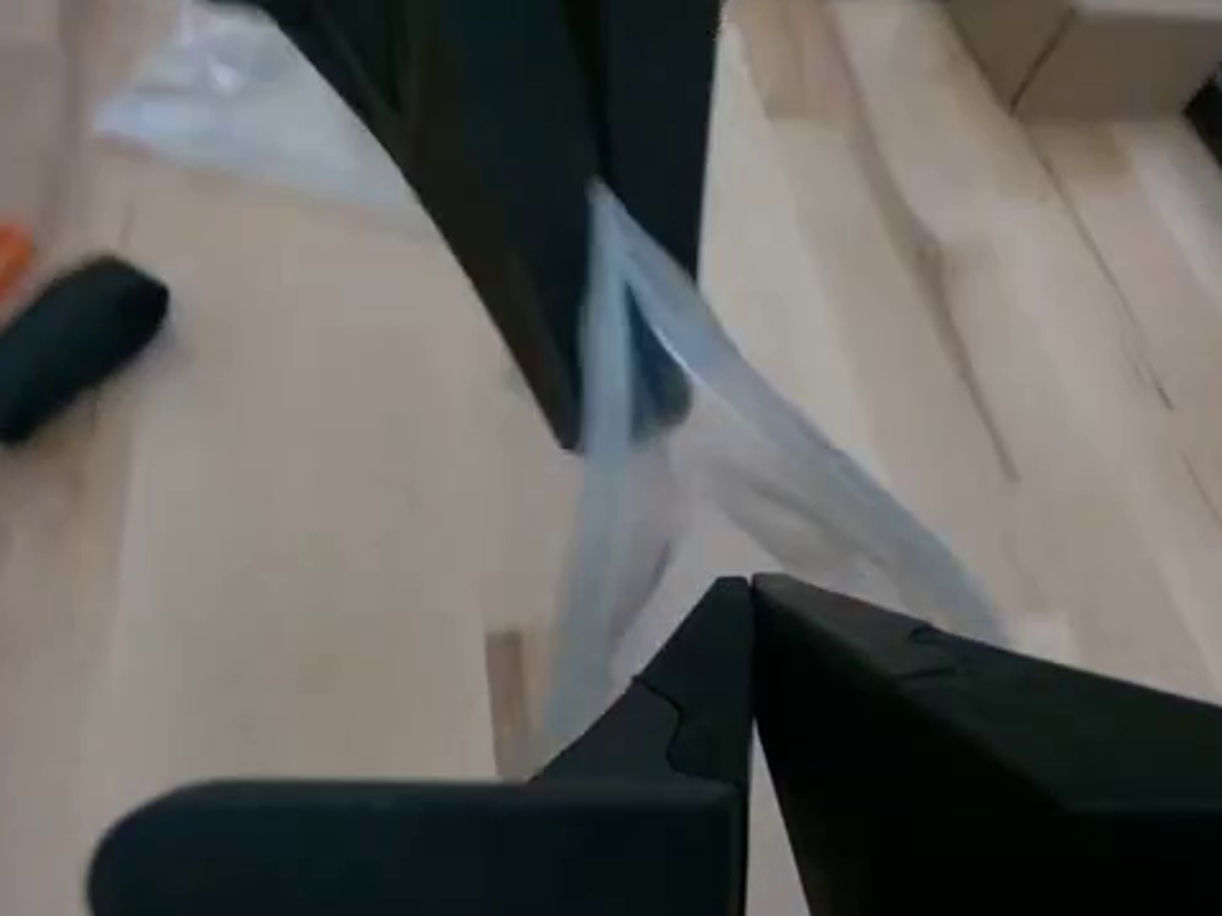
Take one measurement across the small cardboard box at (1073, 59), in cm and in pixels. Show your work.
Physical size ≈ 11.1 cm
Edges: (978, 59), (1220, 59)
Size in the image = 1220 − 978 = 242 px
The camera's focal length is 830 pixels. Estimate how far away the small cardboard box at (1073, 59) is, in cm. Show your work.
Depth = focal length × physical size / size in the image = 830 × 11.1 / 242 = 38.1 cm
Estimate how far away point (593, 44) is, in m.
0.07
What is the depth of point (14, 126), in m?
0.27
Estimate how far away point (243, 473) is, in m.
0.23
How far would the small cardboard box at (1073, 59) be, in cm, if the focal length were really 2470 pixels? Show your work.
Depth = focal length × physical size / size in the image = 2470 × 11.1 / 242 = 113.3 cm
